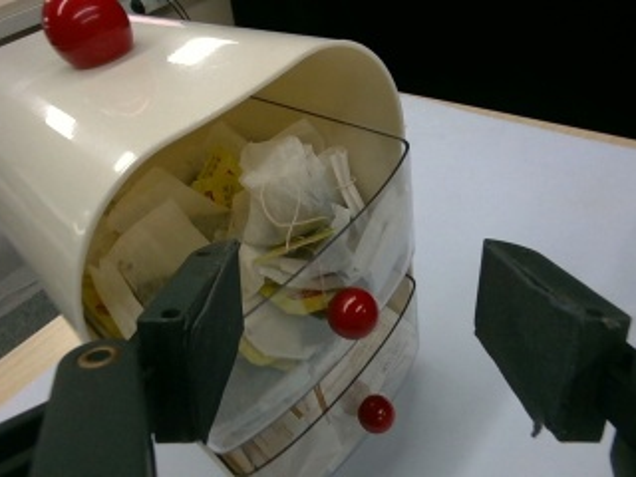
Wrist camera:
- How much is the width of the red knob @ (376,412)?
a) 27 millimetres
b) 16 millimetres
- b)
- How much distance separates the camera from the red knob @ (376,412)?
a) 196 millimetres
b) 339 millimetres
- a)
